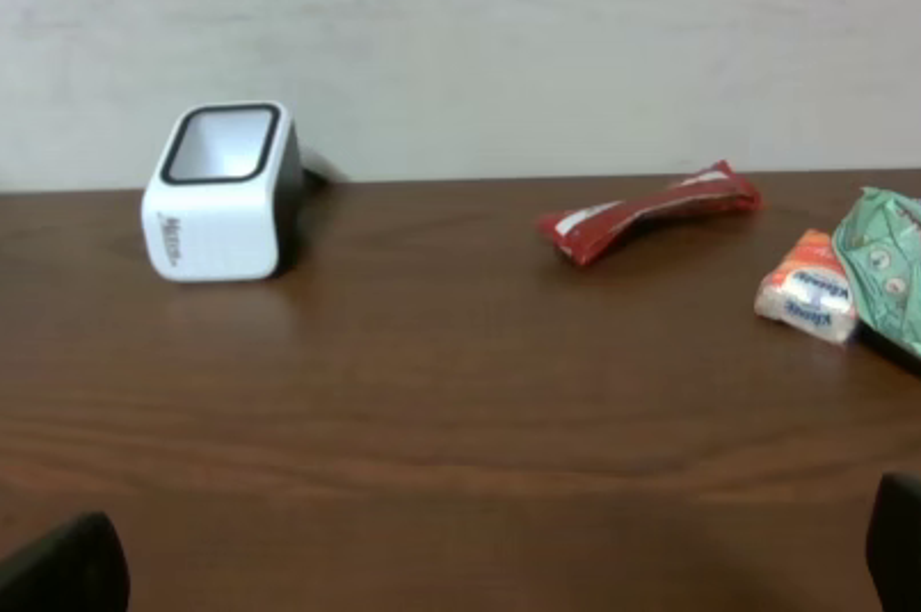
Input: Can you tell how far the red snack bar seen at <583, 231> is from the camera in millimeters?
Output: About 481mm from the camera.
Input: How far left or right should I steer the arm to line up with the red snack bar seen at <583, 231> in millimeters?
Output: Looks like 69mm to the right.
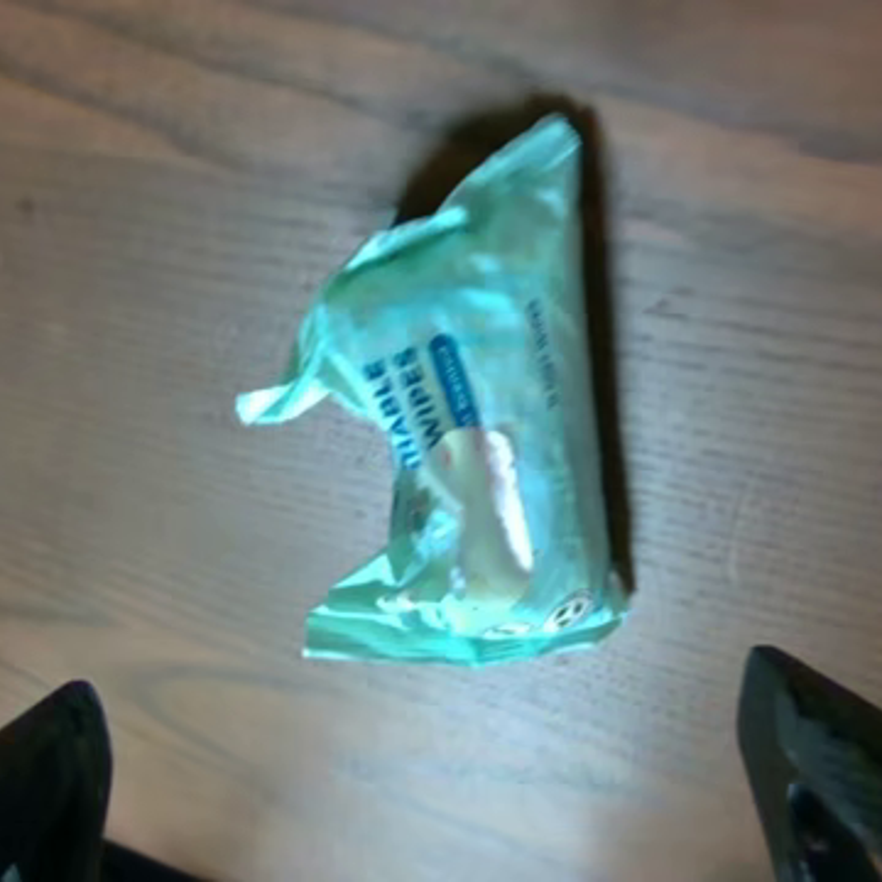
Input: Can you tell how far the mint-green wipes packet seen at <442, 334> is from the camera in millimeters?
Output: About 144mm from the camera.
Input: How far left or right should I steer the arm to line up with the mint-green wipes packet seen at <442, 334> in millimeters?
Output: Looks like 7mm to the right.
